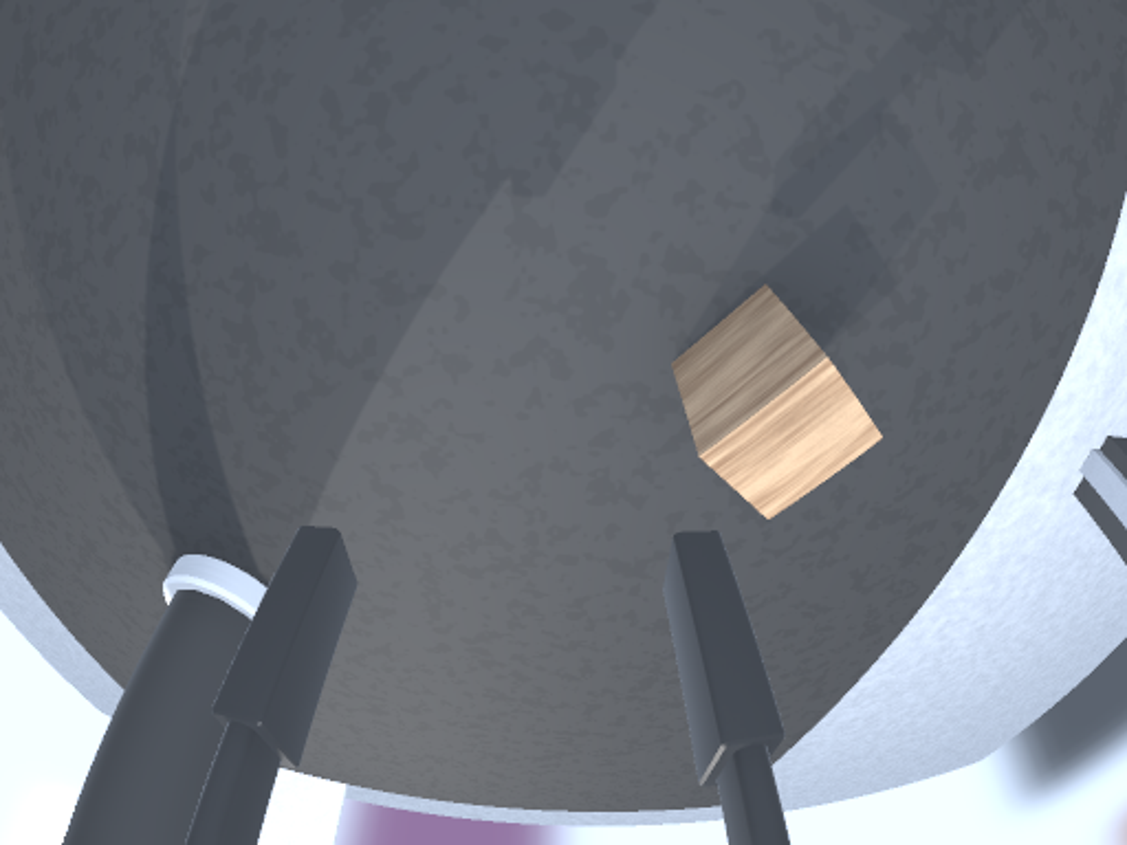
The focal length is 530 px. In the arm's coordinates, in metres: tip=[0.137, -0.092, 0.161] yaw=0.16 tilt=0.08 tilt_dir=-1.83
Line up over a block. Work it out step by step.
Block: pixel (769, 405)
Going straight down, the gripper lands at: (536, 341)
Error right in the picture ≈ 0.063 m
Error up in the picture ≈ 0.009 m, ignoring height (the point only appears below the landing spot because of the viewpoint)
Picture right, in the arm's axes = (cos(yaw), sin(yaw)) = (cos(0.16), sin(0.16)) = (0.987, 0.159)
Picture up, in the arm's axes = (-sin(yaw), cos(yaw)) = (-0.159, 0.987)
Move = error right * picture right + error up * picture up = 0.063 * (0.987, 0.159) + 0.009 * (-0.159, 0.987) = (0.061, 0.019) m
Goal = tip + move = (0.137, -0.092) + (0.061, 0.019) = (0.198, -0.073) m
Distance to move = sqrt(0.061^2 + 0.019^2) = 0.064 m
Lined up before moving (within 0.02 m)? 0.064 >= 0.02, so no
